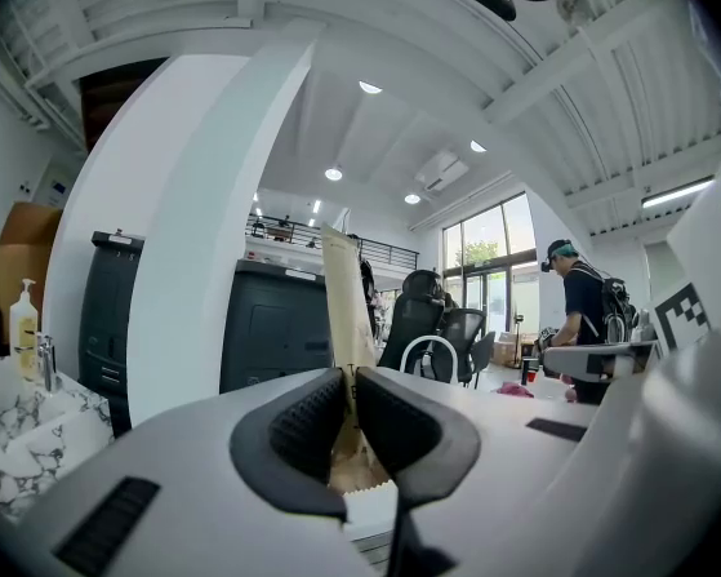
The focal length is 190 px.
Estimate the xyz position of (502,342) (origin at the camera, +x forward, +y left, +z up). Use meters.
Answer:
(3.847, -3.204, -1.257)

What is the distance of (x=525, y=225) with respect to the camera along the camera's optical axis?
12.947ft

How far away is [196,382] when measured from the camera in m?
0.371

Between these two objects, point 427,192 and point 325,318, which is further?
point 427,192

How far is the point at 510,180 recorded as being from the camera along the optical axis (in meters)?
3.737

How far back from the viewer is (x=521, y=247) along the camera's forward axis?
13.330ft

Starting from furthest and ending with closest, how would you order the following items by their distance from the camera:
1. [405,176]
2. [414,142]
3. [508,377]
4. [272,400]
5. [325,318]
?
[405,176]
[414,142]
[508,377]
[325,318]
[272,400]

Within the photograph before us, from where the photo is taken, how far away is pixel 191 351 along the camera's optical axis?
14.42 inches

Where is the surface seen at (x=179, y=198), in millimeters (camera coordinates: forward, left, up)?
(354, 471, 231)

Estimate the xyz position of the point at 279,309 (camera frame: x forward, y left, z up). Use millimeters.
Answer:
(740, 325, -86)

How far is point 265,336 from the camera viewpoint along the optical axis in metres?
0.700

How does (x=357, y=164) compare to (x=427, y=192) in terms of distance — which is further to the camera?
(x=427, y=192)

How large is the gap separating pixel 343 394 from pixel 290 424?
43 mm

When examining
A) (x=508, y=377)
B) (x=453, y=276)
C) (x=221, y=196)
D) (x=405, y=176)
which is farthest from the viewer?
(x=453, y=276)

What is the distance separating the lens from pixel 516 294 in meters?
4.221

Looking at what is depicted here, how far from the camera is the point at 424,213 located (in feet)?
20.122

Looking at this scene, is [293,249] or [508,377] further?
[293,249]

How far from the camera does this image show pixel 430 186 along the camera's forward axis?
4.812 metres

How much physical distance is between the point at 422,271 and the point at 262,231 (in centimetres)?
547.5

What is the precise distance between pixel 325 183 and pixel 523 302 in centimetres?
631.5

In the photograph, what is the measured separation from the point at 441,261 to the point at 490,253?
5.528ft

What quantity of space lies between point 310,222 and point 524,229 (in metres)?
6.104

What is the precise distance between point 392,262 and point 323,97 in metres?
5.276
